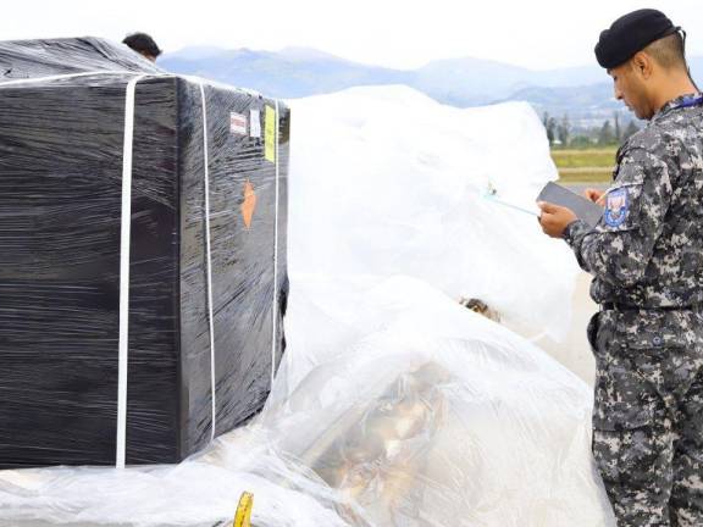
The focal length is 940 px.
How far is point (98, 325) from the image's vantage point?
194 centimetres

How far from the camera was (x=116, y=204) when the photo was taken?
1883 mm

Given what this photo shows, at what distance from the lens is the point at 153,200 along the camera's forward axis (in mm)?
1862

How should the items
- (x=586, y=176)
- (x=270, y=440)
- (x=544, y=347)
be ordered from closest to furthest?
1. (x=270, y=440)
2. (x=544, y=347)
3. (x=586, y=176)

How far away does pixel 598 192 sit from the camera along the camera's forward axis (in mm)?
2670

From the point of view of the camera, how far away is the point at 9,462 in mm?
2068

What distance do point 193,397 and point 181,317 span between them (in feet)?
0.65

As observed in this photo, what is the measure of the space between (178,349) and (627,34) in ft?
4.12

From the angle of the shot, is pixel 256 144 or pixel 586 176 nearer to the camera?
pixel 256 144

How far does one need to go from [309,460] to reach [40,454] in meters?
0.59

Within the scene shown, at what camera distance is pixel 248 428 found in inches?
92.6

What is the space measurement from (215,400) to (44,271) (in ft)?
1.58

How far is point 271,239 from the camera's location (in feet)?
8.82

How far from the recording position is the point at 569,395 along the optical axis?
2463 mm

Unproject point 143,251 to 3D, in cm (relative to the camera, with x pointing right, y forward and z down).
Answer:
(-41, 188, -2)

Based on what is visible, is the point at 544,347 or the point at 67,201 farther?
the point at 544,347

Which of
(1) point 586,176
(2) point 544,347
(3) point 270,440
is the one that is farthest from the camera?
(1) point 586,176

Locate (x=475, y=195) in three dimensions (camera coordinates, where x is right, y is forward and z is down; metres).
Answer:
(0.62, 4.71, -0.34)

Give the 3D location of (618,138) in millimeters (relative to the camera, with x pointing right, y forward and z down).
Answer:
(11169, 39102, -5242)

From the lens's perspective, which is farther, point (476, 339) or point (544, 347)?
point (544, 347)

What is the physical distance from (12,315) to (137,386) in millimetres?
298

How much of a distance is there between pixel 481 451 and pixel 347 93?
3.20m

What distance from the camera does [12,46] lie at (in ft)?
7.45
